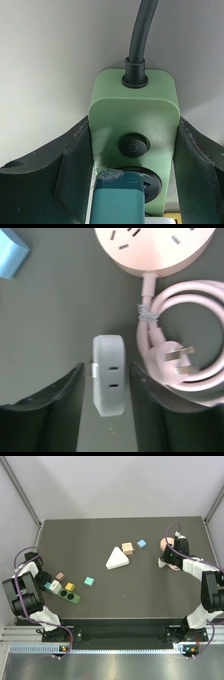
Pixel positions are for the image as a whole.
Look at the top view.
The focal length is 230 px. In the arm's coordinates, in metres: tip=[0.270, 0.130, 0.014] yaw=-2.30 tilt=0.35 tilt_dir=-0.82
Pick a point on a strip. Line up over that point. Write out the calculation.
Strip: at (134, 104)
Spot straight below the gripper: (133, 120)
Error right in the picture ≈ 0.000 m
Error up in the picture ≈ 0.031 m
Picture right, in the arm's axes = (cos(yaw), sin(yaw)) = (cos(-2.30), sin(-2.30)) = (-0.666, -0.746)
Picture up, in the arm's axes = (-sin(yaw), cos(yaw)) = (0.746, -0.666)
Move = error right × picture right + error up × picture up = 0.000 × (-0.666, -0.746) + 0.031 × (0.746, -0.666) = (0.023, -0.021) m
Goal = tip + move = (0.270, 0.130) + (0.023, -0.021) = (0.293, 0.109) m
Distance to move = √(0.023² + (-0.021)²) = 0.031 m
Lined up before the move (within 0.02 m)? 0.031 ≥ 0.02, so no
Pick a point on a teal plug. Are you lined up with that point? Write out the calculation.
Teal plug: at (120, 202)
Spot straight below the gripper: (133, 120)
Error right in the picture ≈ -0.008 m
Error up in the picture ≈ -0.012 m
Picture right, in the arm's axes = (cos(yaw), sin(yaw)) = (cos(-2.30), sin(-2.30)) = (-0.666, -0.746)
Picture up, in the arm's axes = (-sin(yaw), cos(yaw)) = (0.746, -0.666)
Move = error right × picture right + error up × picture up = -0.008 × (-0.666, -0.746) + (-0.012) × (0.746, -0.666) = (-0.004, 0.014) m
Goal = tip + move = (0.270, 0.130) + (-0.004, 0.014) = (0.266, 0.144) m
Distance to move = √((-0.004)² + 0.014²) = 0.015 m
Lined up (within 0.02 m)? 0.015 < 0.02, so yes
